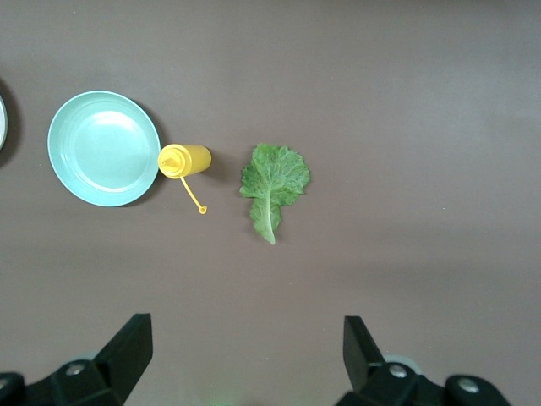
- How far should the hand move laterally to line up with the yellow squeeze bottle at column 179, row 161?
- 11 cm left
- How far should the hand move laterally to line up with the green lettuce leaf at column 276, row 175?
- 2 cm right
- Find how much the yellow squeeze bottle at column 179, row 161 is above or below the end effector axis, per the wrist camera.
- 9 cm up
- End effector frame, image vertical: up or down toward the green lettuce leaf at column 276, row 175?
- up
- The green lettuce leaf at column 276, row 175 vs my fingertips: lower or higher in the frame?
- higher
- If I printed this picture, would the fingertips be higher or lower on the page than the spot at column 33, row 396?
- higher
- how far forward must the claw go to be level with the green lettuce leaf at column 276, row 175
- 42 cm
